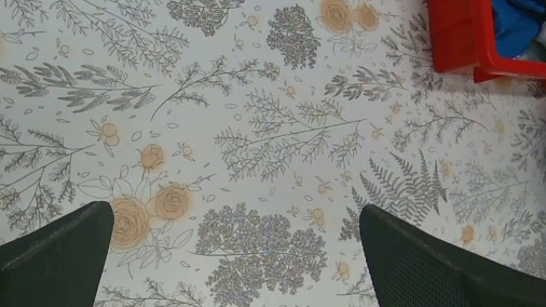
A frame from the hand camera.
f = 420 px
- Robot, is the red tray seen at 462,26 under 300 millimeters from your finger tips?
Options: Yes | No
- No
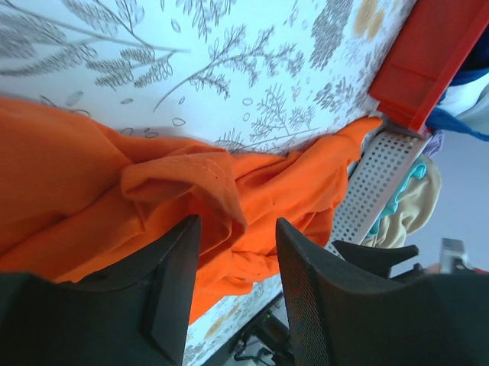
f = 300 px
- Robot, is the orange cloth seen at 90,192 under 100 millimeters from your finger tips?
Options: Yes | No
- Yes
